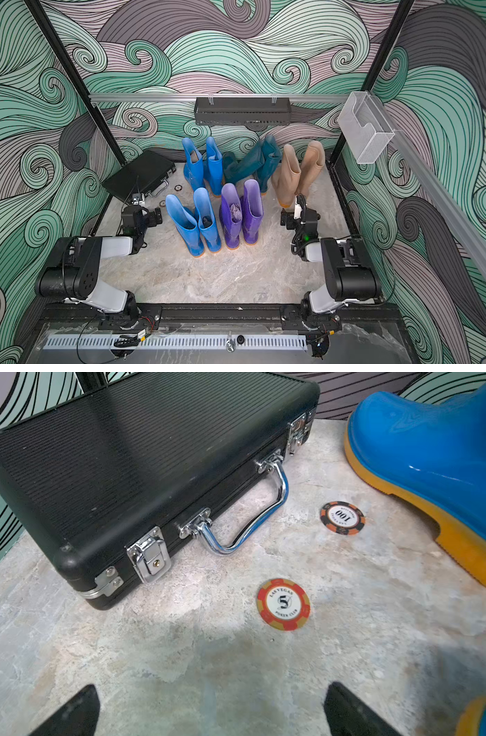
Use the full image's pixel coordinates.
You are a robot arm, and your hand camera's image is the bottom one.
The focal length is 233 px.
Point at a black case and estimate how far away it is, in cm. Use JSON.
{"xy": [136, 465], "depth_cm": 18.4}
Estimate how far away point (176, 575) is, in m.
0.202
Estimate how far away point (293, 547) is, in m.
0.213
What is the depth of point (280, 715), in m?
0.143
